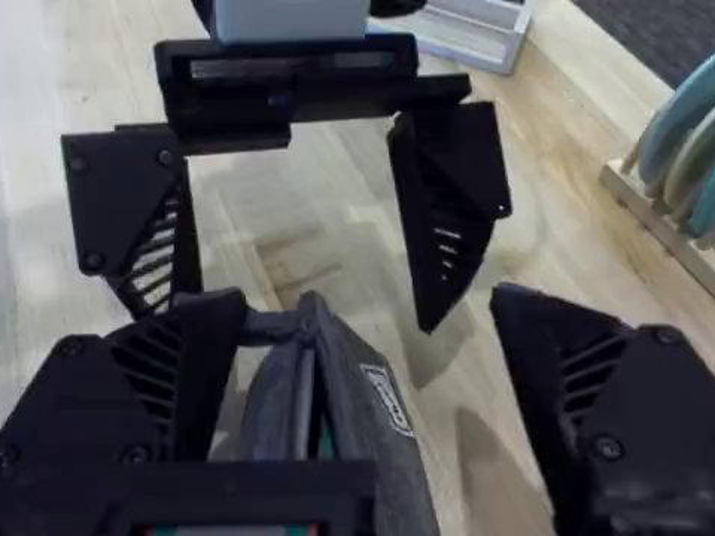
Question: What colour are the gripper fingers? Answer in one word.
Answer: Black

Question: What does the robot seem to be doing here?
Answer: handling a zippered pouch

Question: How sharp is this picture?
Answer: somewhat blurry

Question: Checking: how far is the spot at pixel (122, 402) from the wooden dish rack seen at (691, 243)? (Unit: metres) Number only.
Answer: 0.367

